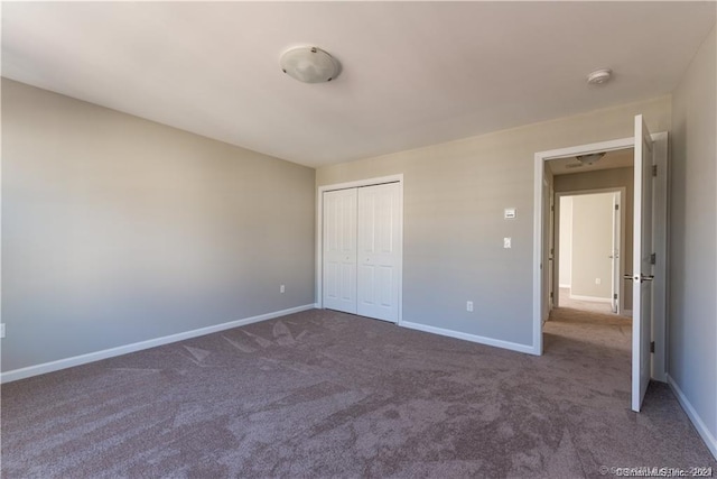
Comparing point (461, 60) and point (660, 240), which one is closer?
point (461, 60)

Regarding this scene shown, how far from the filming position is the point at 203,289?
381 cm

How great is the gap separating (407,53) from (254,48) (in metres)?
1.02

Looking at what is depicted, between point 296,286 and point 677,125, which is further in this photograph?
point 296,286

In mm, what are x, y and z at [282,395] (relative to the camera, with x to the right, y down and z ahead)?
(-583, 1200, 2344)

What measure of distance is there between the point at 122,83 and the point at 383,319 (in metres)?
3.96

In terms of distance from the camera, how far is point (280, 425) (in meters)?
1.96

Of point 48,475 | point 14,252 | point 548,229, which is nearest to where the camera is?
point 48,475

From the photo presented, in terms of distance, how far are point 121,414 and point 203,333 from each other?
1740 mm

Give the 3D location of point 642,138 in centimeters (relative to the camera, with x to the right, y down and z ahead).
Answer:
(196, -70, 210)

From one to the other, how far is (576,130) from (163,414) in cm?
429

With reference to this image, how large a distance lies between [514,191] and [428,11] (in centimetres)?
228

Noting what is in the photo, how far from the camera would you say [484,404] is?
2217mm

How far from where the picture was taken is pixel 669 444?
5.83 ft

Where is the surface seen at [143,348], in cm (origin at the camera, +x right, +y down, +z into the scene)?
(-230, 116, 326)

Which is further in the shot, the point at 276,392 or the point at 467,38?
the point at 276,392

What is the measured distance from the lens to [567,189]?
17.3ft

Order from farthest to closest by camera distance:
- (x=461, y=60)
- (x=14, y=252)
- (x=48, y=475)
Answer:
(x=14, y=252)
(x=461, y=60)
(x=48, y=475)

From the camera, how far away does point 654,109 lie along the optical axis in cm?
266

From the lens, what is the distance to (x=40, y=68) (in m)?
2.33

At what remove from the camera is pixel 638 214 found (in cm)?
205

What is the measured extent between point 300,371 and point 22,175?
114 inches

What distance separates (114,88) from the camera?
2600mm
